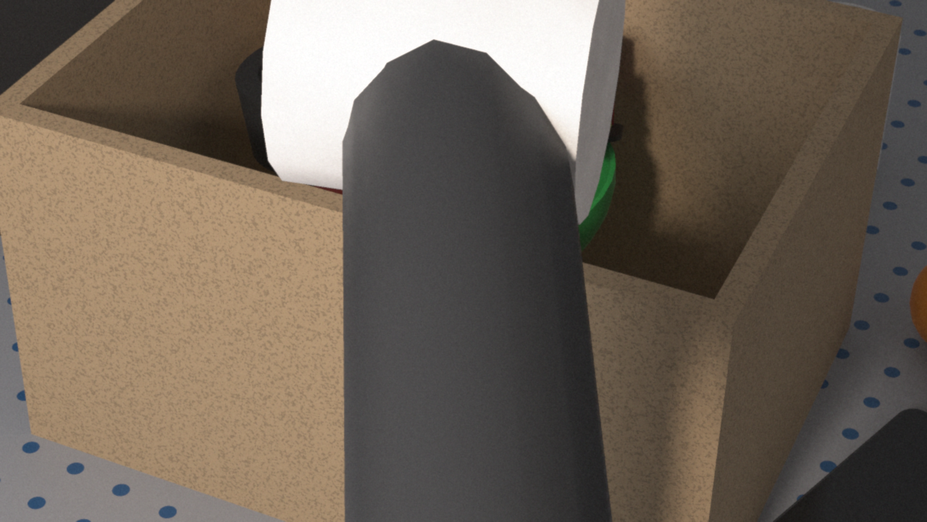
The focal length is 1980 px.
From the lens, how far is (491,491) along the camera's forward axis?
489 mm

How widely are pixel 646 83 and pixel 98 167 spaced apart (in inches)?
13.77

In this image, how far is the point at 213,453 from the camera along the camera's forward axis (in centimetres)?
108.0

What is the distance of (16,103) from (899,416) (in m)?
0.530

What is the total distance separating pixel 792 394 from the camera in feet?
3.575

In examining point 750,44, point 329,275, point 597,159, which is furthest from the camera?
point 750,44

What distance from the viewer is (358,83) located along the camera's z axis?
1.986 feet

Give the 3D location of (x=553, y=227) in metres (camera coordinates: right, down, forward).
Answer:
(0.026, -0.010, 0.562)

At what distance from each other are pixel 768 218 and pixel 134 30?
37.9 centimetres

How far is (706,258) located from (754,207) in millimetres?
53

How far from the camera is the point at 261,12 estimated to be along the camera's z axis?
4.060 feet

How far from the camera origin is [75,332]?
1.073 m

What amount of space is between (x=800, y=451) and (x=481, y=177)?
2.041ft

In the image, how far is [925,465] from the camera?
1.119 meters

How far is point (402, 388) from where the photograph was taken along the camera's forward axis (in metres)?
0.517

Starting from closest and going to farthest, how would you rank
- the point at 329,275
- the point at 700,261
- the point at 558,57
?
the point at 558,57 → the point at 329,275 → the point at 700,261

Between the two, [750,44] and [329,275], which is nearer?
[329,275]

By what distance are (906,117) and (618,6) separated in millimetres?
821

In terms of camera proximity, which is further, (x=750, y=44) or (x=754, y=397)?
(x=750, y=44)

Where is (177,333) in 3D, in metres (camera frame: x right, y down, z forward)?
(-0.150, 0.038, 1.038)

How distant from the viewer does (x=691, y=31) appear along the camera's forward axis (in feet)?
3.756

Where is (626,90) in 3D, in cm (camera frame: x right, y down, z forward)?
(9.7, -10.2, 118.7)

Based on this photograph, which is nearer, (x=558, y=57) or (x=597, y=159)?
(x=558, y=57)
